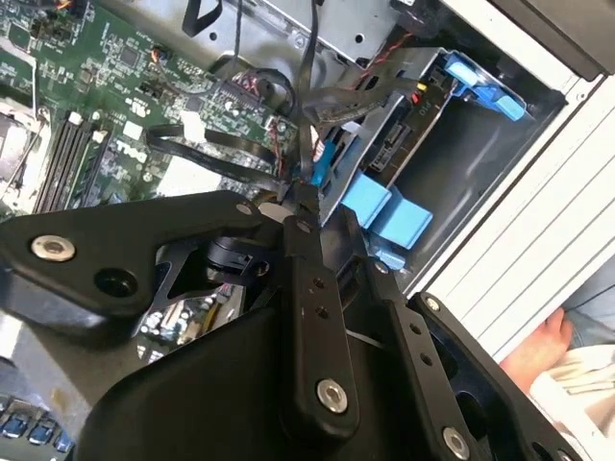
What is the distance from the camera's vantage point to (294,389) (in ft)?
0.206

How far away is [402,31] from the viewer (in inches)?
9.04

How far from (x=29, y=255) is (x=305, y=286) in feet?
0.175

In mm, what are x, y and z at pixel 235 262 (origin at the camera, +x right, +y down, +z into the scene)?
(-20, 9, 106)

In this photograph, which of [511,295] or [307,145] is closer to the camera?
[307,145]

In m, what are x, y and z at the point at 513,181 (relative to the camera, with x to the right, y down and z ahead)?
(0.110, -0.026, 0.201)

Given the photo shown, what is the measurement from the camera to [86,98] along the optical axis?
0.306 metres

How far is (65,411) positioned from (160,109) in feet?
0.969

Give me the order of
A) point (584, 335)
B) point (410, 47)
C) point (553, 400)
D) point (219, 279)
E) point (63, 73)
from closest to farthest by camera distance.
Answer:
point (219, 279), point (410, 47), point (63, 73), point (553, 400), point (584, 335)

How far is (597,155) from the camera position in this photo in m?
0.377

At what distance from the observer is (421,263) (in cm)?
23.5

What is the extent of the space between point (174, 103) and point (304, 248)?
25.6 cm

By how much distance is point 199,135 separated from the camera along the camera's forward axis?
0.736ft

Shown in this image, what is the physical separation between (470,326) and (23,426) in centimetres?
46.2

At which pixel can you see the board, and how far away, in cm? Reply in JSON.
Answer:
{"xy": [115, 105], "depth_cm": 30.9}

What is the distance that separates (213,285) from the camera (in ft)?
0.342

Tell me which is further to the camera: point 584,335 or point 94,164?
point 584,335

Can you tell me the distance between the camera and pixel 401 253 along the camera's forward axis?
228 millimetres
